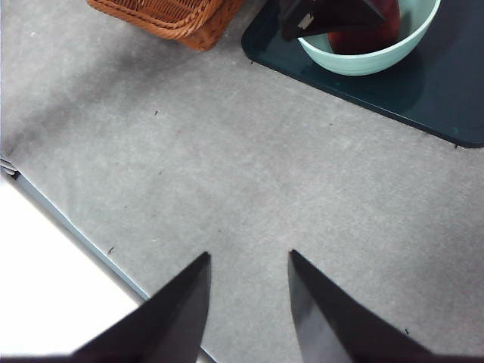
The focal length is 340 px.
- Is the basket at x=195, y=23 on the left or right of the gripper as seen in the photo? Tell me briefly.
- To reach the basket at x=195, y=23, the hand has to go left.
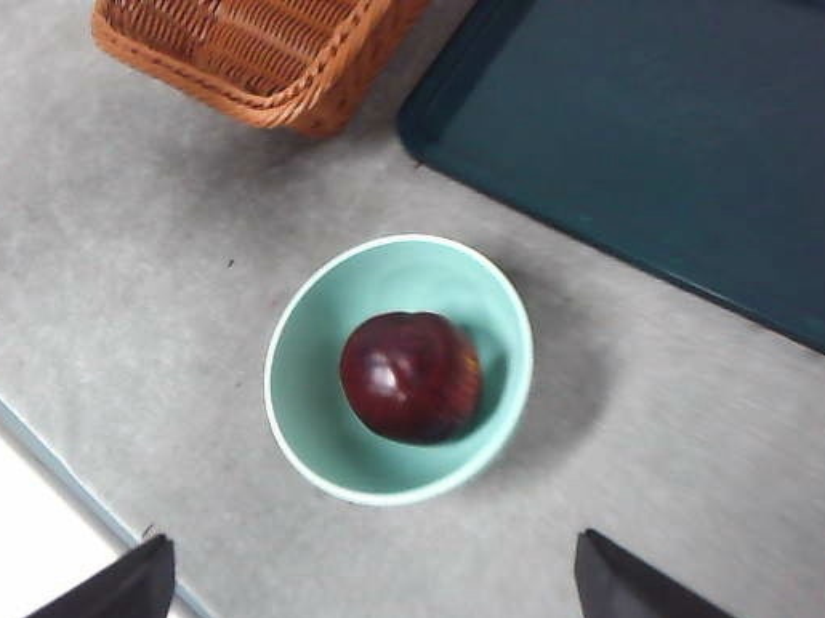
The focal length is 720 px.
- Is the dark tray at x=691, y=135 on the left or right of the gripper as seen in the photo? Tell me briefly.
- To reach the dark tray at x=691, y=135, the hand has to go right.
